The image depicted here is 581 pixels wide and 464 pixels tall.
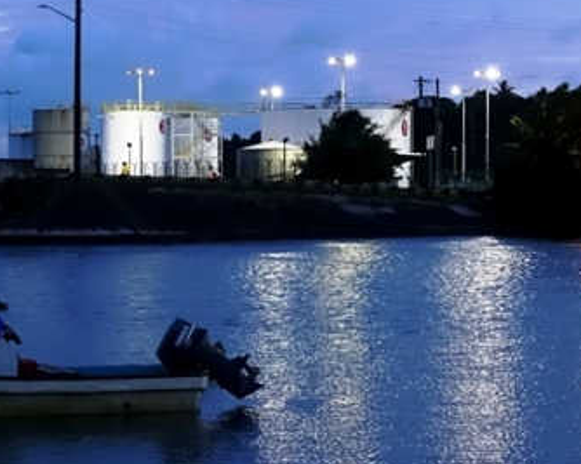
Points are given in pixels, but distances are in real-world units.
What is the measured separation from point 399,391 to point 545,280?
34551 millimetres

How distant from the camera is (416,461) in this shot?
23.9 m

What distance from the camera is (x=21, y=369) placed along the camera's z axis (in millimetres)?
25678

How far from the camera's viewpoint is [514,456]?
24.4 metres

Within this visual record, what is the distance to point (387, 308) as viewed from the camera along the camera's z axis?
51.0 metres

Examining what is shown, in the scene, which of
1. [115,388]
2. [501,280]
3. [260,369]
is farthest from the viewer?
[501,280]

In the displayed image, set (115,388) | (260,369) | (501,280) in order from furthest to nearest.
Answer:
(501,280)
(260,369)
(115,388)

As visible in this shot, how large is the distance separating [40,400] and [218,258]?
178ft

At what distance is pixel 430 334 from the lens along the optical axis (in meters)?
43.3

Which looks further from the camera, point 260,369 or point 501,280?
point 501,280

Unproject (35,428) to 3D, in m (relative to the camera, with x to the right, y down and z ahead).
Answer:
(-3.98, 3.07, 25.63)

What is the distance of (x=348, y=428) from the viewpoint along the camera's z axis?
27.0 metres

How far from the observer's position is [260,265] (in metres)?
74.3

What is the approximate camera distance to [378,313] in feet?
161

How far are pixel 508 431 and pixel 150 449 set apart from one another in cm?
612

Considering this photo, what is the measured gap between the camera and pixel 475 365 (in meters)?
36.3

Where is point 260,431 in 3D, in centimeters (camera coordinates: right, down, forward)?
(-49, 324, 2648)

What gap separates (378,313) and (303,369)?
14.0m

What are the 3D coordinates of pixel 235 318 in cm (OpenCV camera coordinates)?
(-156, 249, 4682)

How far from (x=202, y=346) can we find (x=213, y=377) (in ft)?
4.38

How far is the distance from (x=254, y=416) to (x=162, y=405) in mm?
2330

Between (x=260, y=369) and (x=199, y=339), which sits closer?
(x=199, y=339)
